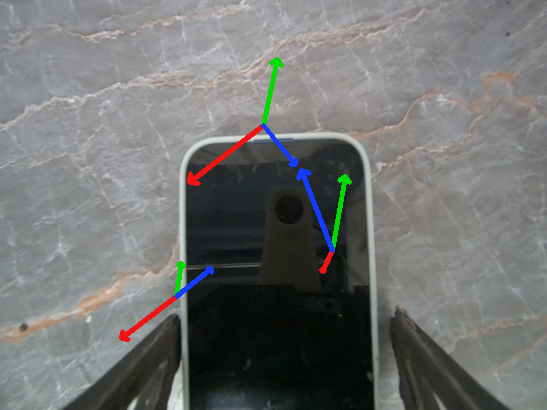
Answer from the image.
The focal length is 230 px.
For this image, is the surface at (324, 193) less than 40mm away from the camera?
No.
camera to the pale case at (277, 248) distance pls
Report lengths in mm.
92mm.
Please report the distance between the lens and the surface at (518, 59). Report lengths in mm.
98mm.
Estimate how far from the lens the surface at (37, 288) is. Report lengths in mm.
106mm.
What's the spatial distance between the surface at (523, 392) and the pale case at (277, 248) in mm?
119mm.
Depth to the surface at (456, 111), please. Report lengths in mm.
99mm.
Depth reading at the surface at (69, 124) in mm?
107mm.
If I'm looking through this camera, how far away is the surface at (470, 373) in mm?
96mm.
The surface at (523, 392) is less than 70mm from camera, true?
No.
